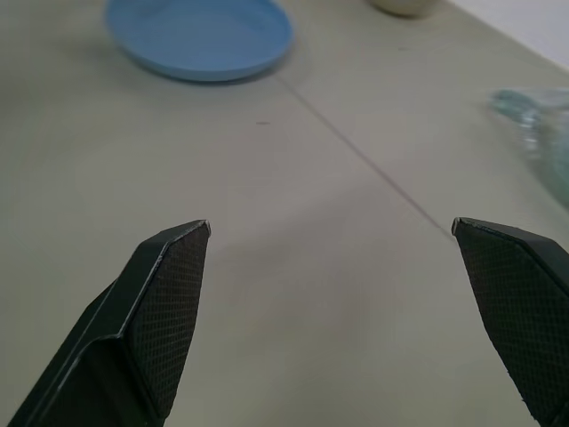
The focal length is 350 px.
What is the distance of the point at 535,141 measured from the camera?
37.3cm

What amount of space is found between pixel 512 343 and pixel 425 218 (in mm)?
235

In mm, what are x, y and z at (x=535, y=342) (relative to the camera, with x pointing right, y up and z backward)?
(50, -25, -68)

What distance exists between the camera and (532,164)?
355 millimetres

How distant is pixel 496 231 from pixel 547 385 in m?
0.033

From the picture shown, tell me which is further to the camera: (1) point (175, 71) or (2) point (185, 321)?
(1) point (175, 71)

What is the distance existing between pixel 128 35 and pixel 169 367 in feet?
1.255

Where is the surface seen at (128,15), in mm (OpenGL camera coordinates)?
(-164, 213, -375)

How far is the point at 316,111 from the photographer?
1.176 feet

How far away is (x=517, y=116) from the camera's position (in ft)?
1.305

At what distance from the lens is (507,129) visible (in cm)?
38.4

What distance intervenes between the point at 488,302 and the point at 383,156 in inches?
10.56

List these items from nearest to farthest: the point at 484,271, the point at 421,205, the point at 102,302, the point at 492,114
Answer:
the point at 102,302 < the point at 484,271 < the point at 421,205 < the point at 492,114

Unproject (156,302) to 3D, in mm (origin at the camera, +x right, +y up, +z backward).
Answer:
(-23, -17, -66)

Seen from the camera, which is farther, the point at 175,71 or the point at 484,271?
the point at 175,71

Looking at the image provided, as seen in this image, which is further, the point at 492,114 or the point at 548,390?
the point at 492,114

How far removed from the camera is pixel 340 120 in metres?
0.356

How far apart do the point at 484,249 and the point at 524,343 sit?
0.93 inches

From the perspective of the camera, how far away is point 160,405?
2.63 inches

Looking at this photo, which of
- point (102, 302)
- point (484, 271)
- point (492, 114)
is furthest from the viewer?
point (492, 114)

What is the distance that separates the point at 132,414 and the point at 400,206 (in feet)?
0.900

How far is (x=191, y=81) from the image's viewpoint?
34.8cm

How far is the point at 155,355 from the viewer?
0.065 meters
